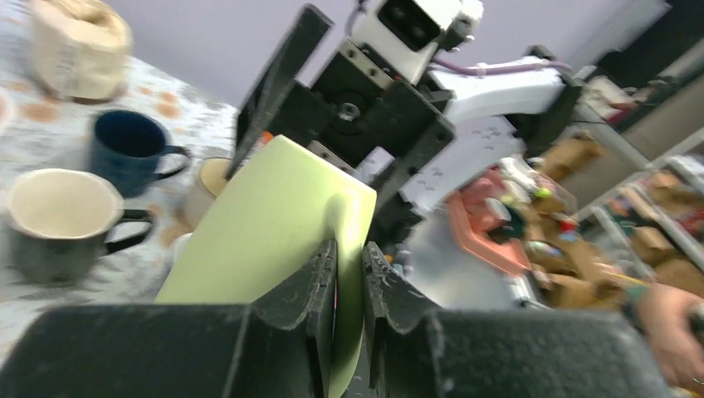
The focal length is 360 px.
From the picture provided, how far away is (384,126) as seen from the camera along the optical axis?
0.899 feet

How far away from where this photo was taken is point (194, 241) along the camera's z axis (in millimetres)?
154

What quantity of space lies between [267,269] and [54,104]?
57.7 centimetres

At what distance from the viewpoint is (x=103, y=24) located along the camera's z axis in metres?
0.504

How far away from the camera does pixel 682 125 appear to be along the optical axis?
356.7cm

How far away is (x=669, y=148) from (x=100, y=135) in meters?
4.688

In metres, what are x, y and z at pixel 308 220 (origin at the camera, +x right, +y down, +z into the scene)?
(-0.019, 0.007, 0.148)

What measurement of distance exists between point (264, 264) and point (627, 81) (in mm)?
1054

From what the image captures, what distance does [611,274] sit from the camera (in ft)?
9.399

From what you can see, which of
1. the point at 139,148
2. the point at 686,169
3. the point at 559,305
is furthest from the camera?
the point at 686,169

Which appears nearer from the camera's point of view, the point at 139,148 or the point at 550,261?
the point at 139,148

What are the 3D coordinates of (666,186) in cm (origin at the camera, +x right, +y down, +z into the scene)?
(292.5, -15.6, 330.3)

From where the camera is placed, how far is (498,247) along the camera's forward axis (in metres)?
0.940

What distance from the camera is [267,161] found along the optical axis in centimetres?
15.5

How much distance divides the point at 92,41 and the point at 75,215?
0.298 meters

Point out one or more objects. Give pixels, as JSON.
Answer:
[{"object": "dark blue mug", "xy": [133, 149]}]

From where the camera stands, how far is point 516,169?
4.657ft
